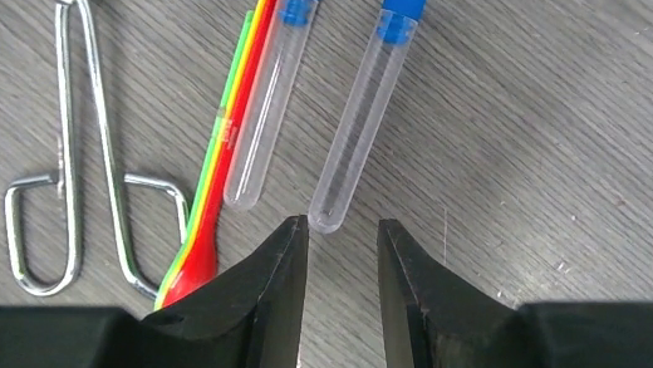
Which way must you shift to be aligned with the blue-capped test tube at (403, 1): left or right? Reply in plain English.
For the blue-capped test tube at (403, 1), it's right.

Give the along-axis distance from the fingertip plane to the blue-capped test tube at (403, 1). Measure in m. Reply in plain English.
About 0.055 m.

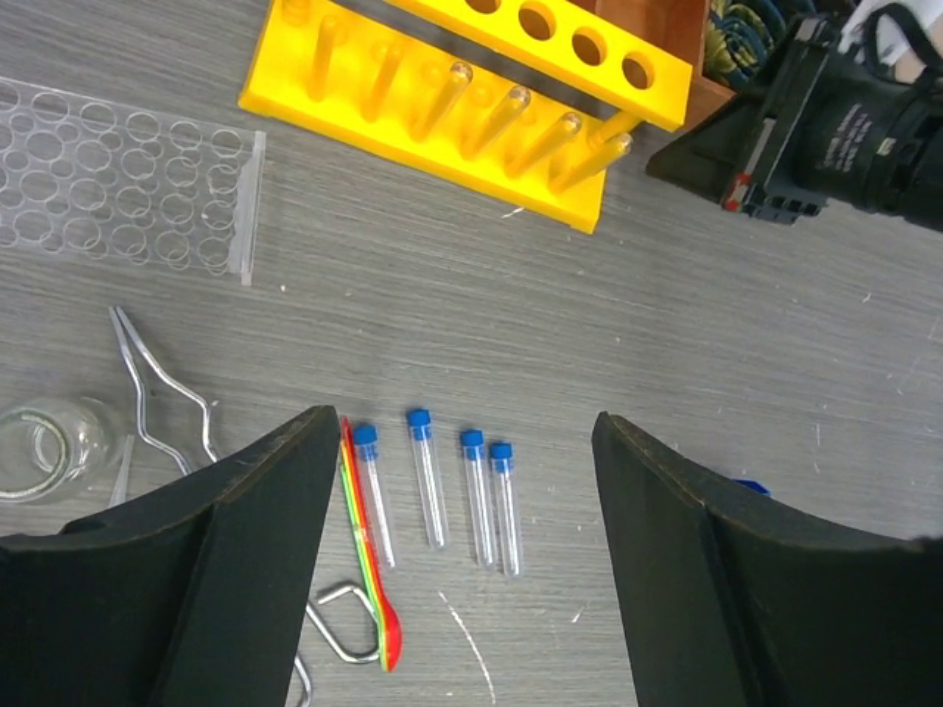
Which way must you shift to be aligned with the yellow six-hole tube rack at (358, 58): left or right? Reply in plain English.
For the yellow six-hole tube rack at (358, 58), it's left.

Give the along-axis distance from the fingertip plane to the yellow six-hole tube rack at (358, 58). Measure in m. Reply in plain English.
About 0.268 m.

